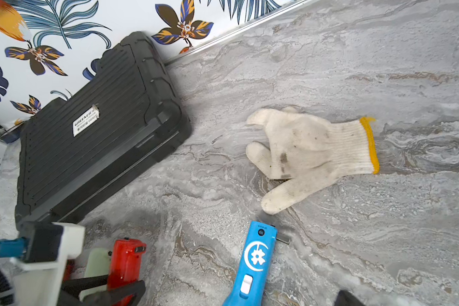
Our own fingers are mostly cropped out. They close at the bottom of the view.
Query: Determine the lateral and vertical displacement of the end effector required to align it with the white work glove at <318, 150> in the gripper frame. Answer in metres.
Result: 0.127 metres to the right and 0.024 metres down
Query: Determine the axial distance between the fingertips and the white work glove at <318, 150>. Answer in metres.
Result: 0.231 metres
